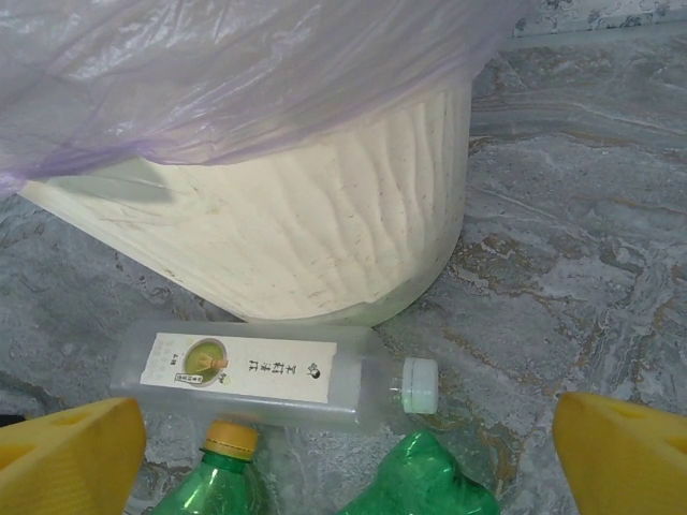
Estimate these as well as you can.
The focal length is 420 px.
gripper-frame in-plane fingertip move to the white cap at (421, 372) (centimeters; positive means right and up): (4.1, -8.3)
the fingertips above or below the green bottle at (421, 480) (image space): above
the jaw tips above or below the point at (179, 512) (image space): above
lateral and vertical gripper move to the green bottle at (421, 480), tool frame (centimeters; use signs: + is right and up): (3.5, -10.5)
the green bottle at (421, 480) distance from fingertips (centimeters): 12.7
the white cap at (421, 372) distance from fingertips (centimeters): 14.5
